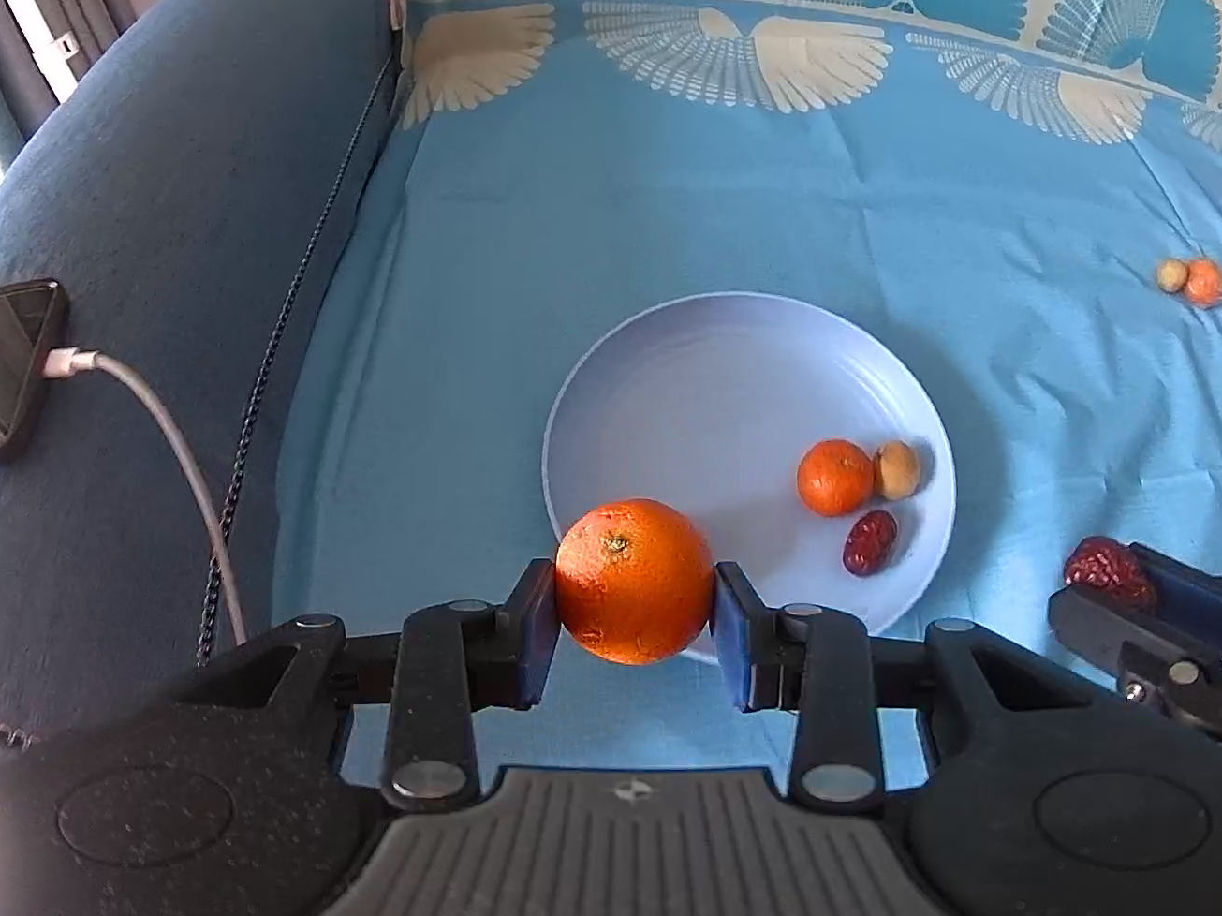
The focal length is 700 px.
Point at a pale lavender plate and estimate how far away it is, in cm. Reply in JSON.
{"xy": [697, 406], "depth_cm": 35.0}
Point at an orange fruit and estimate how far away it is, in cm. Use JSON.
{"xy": [635, 579], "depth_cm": 13.4}
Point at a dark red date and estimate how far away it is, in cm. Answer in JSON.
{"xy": [869, 545], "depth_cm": 29.9}
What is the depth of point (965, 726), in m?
0.069
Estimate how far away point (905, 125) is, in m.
0.487
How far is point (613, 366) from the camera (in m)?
0.348
